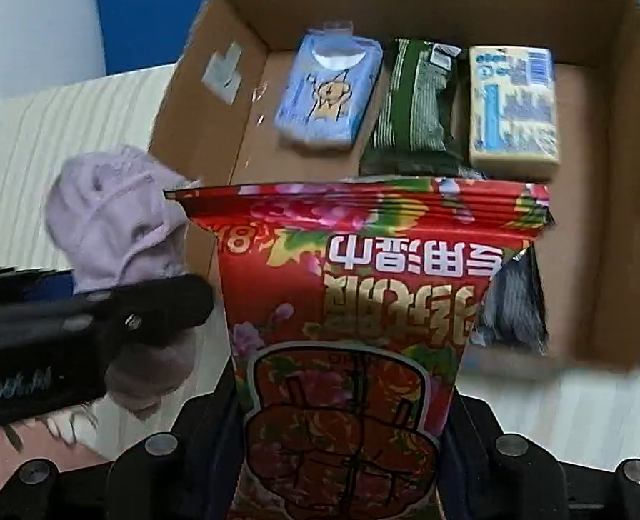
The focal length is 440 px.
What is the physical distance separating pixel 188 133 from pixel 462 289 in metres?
0.29

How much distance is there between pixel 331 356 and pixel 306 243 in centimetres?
2.2

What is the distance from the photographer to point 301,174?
35.0 cm

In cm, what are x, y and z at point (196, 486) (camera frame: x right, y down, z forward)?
(-2.3, 4.1, 7.0)

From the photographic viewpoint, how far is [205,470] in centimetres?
7.4

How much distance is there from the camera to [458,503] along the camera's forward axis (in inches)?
2.76

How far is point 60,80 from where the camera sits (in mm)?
738

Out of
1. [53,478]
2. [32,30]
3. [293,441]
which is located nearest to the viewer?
[53,478]

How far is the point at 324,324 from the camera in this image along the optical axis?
81mm

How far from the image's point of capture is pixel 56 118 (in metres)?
0.44

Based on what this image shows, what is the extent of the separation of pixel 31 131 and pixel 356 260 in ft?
1.81

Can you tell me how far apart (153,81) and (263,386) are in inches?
15.27

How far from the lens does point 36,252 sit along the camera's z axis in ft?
1.32

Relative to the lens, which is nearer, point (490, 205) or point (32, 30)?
point (490, 205)

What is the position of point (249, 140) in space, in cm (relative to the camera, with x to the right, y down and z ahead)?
(-6.1, -10.3, 37.0)

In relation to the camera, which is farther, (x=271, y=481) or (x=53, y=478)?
(x=271, y=481)

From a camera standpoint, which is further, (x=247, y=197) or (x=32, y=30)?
(x=32, y=30)

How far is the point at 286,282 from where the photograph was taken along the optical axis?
8.1 cm

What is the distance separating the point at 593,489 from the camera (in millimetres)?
64

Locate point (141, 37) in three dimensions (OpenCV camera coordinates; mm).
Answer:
(-377, -459, 784)

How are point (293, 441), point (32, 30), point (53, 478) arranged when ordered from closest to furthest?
point (53, 478), point (293, 441), point (32, 30)
